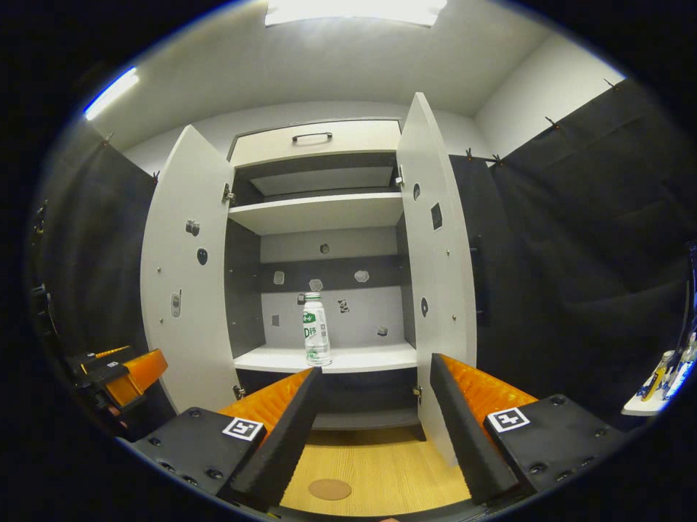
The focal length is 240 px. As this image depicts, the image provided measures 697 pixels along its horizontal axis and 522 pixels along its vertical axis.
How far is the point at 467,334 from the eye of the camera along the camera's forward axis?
261 millimetres

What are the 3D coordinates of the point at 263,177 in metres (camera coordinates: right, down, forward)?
(-0.282, -0.308, 0.677)

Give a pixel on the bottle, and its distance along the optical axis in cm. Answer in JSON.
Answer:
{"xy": [315, 330], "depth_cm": 55.4}

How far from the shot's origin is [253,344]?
0.687 metres

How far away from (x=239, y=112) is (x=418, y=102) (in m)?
2.308

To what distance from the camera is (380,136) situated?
1.954 feet

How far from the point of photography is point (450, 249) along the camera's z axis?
0.307 meters

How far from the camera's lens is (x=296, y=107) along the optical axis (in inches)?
67.36

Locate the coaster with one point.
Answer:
[329,488]

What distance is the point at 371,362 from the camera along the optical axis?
54.0cm

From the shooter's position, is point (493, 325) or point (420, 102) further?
point (493, 325)

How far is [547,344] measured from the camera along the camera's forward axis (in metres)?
0.762

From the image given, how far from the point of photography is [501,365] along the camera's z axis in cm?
90.1

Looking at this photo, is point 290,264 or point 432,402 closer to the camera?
point 432,402

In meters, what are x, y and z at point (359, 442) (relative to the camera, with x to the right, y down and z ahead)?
(0.017, 0.676, 0.539)

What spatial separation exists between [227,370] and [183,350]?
0.192 m

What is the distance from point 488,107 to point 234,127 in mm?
2431

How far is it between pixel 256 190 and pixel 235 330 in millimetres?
541

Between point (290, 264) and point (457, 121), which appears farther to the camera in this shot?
point (457, 121)
